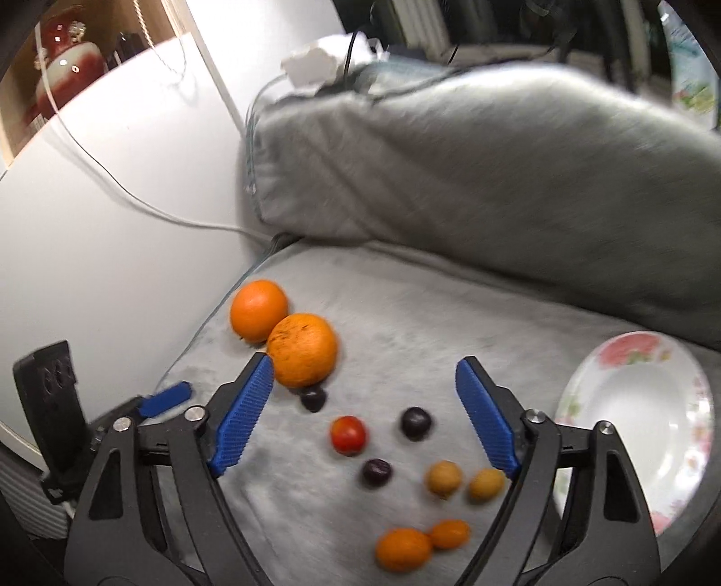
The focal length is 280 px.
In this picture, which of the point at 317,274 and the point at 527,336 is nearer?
the point at 527,336

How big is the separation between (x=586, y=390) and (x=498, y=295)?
0.136 metres

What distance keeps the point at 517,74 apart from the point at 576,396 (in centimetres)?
23.6

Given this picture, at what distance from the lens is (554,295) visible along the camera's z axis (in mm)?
227

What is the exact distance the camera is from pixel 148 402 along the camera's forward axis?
167mm

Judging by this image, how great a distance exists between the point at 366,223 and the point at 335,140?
11.0 centimetres

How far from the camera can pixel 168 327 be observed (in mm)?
326

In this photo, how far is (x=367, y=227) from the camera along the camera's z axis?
0.339 m

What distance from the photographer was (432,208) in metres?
0.244

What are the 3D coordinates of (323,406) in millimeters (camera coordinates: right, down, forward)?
(-36, 113, 239)

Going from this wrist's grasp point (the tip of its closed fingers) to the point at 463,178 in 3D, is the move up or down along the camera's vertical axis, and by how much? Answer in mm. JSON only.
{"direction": "up", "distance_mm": 122}

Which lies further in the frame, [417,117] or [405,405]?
[405,405]

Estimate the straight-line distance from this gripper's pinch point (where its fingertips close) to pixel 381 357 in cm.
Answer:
13.1

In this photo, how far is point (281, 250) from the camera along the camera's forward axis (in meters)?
0.432

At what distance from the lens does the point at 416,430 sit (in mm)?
183

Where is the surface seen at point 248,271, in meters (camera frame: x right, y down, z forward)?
(-0.184, -0.022, 0.422)

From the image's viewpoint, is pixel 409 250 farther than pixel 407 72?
Yes

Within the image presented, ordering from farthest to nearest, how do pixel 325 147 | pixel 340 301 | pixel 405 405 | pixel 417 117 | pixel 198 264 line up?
pixel 198 264 → pixel 340 301 → pixel 325 147 → pixel 405 405 → pixel 417 117

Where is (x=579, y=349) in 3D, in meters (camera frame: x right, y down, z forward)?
(0.194, 0.058, 0.188)

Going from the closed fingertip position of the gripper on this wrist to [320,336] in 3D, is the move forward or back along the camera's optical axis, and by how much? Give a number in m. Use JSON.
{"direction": "forward", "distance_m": 0.108}

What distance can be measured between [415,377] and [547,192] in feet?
0.610

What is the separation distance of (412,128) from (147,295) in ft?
1.226

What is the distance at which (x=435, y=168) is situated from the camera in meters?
0.210

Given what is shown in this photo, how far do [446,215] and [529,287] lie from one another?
11.5 centimetres

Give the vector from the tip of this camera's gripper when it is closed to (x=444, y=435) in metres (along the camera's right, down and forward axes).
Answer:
(0.064, 0.082, 0.060)

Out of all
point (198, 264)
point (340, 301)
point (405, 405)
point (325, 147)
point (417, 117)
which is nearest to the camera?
point (417, 117)

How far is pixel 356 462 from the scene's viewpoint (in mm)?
194
